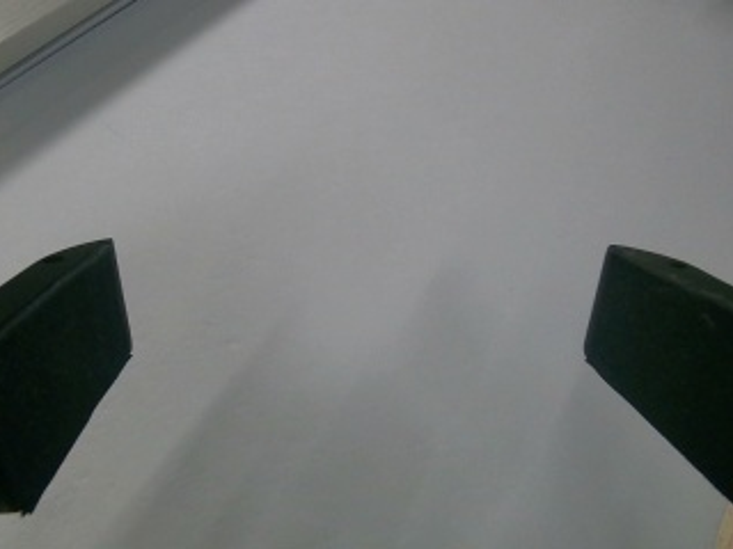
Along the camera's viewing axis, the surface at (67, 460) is 11.8 cm out.
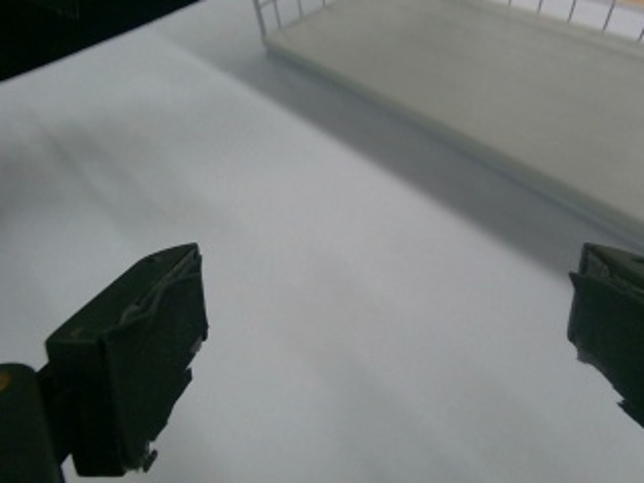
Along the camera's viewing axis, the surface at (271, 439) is 18.0 cm out.
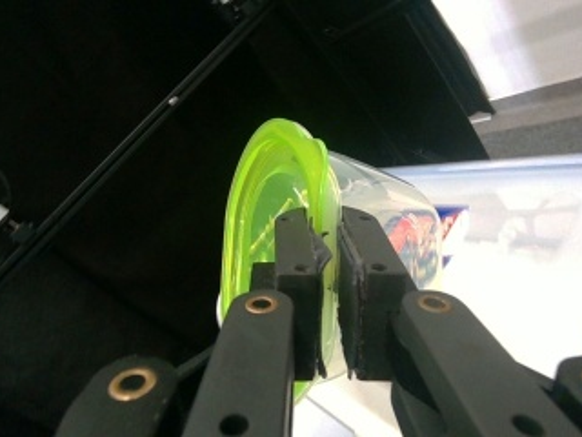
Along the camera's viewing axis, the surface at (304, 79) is 134.6 cm out.
